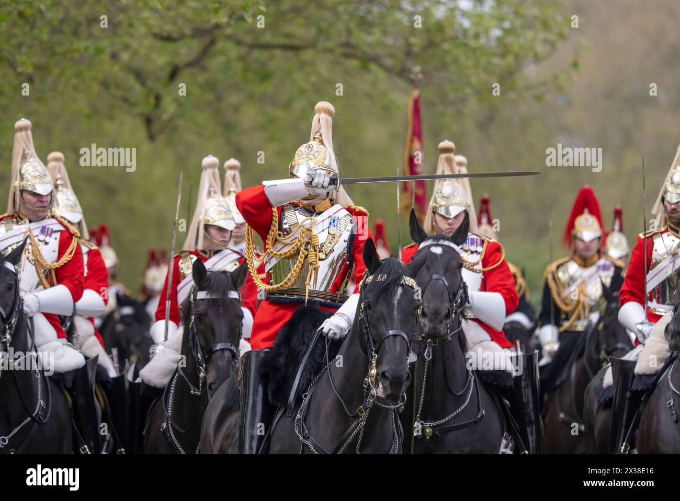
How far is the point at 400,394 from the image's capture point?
10187mm

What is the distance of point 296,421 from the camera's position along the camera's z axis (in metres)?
11.6

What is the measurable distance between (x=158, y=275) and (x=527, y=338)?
10377mm

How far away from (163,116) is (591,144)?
2879 centimetres

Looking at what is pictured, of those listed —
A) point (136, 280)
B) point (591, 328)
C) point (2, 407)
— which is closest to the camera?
point (2, 407)

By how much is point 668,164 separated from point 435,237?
6256 millimetres

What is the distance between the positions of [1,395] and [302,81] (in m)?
20.0

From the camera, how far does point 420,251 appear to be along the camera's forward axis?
47.2ft

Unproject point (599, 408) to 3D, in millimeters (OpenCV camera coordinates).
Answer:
(1859, 1134, 16734)

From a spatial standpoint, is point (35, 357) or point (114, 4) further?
point (114, 4)

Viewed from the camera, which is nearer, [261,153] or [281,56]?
[261,153]

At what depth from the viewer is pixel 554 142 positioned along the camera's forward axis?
5659cm

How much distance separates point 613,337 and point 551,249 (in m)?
2.15

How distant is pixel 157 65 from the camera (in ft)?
102

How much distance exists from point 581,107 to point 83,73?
3373cm

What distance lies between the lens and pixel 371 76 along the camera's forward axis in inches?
1459

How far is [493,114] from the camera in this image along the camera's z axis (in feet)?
143

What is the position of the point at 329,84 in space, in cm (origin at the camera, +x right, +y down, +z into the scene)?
(-16, -261, 3681)

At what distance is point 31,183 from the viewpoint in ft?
53.4

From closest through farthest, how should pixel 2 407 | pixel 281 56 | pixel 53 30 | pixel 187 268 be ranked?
pixel 2 407 < pixel 187 268 < pixel 53 30 < pixel 281 56

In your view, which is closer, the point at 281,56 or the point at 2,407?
the point at 2,407

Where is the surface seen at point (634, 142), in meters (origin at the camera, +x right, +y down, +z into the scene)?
(7.58, -2.77, 60.16)

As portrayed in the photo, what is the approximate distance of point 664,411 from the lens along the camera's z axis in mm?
13758
